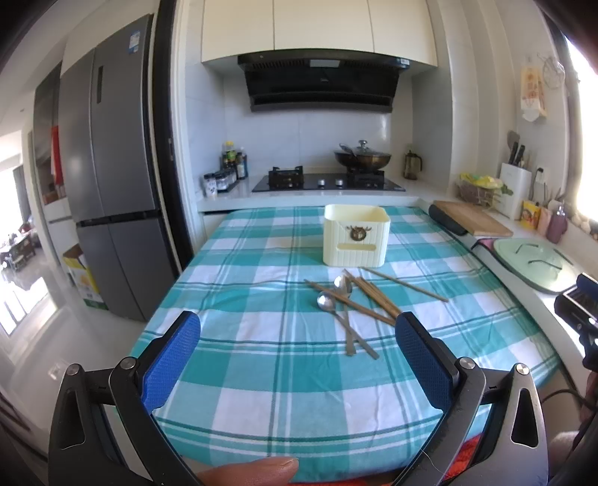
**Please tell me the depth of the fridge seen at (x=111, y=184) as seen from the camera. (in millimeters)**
872 millimeters

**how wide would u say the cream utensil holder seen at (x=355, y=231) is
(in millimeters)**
157 millimeters

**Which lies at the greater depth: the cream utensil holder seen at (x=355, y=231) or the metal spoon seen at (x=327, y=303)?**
The cream utensil holder

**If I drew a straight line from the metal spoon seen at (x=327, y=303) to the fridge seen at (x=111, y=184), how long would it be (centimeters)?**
118.7 centimeters

